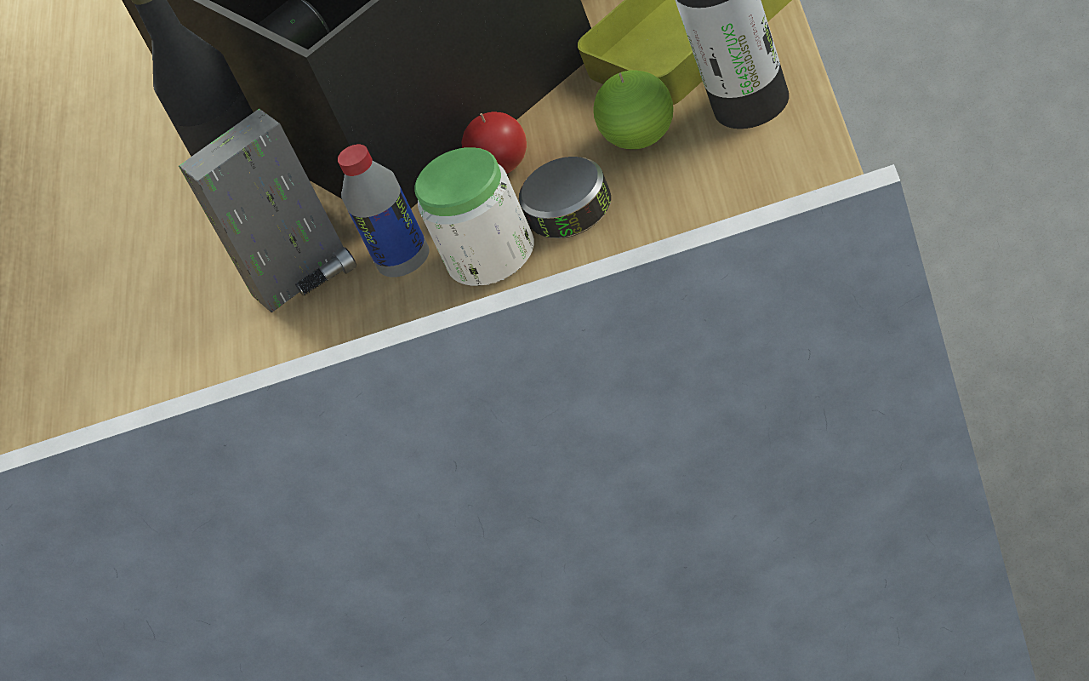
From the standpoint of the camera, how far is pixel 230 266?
87.73 inches

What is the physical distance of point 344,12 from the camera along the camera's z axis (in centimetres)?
248.6

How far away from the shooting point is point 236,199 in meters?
2.071

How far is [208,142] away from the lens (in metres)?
2.168

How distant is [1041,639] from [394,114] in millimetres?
1024

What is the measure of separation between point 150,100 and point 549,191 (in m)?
0.614

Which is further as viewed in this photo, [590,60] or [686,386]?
[590,60]

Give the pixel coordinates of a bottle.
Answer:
[381,214]

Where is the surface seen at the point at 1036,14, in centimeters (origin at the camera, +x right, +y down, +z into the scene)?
(75.7, -50.0, 337.0)

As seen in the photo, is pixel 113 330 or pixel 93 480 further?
pixel 113 330

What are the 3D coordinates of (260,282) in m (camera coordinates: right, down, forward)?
(-0.276, -0.057, 2.130)

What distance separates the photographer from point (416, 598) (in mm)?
1885

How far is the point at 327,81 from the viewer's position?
2073 millimetres

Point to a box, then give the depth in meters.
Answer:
(262, 208), 2.093 meters

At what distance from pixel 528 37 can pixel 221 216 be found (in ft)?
1.232

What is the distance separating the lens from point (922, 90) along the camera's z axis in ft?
10.923

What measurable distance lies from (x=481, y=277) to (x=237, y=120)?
30.7 centimetres

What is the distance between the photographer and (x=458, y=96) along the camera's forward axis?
2.186 metres

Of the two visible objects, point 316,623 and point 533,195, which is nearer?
point 316,623
